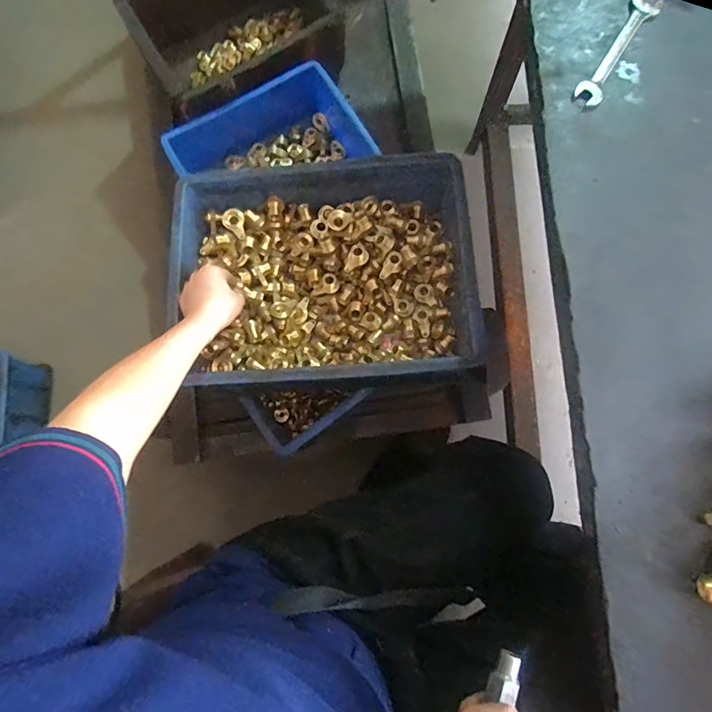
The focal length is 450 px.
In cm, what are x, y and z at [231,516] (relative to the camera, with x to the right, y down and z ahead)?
(-23.6, 30.3, 85.4)

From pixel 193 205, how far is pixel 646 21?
1.924ft

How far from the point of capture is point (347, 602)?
44.2 centimetres

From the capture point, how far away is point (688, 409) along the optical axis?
374 mm

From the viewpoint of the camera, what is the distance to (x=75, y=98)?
1.142 meters

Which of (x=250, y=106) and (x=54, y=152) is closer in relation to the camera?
(x=250, y=106)

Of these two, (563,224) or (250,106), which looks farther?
(250,106)

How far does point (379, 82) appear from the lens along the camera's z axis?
995 mm

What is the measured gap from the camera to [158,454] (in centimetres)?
83.0

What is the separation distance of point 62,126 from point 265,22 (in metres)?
0.601

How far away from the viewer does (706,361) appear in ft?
1.265

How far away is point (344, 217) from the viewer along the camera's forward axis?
68.2 cm

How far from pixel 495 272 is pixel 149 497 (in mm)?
797

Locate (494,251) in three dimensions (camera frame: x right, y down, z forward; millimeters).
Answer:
(286, -217, 925)

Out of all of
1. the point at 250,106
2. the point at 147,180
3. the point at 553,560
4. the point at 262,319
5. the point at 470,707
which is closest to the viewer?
the point at 470,707

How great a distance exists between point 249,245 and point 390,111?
1.812ft

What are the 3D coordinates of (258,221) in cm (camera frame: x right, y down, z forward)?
(-14.6, -20.2, 66.8)

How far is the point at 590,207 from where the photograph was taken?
445 mm

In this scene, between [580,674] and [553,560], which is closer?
[580,674]

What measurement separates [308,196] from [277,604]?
0.545m

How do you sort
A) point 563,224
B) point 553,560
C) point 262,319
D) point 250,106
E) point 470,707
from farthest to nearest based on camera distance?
point 250,106 > point 262,319 > point 553,560 > point 563,224 > point 470,707

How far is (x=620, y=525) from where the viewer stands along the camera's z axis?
1.200ft

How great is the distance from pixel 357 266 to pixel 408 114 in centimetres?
51.5
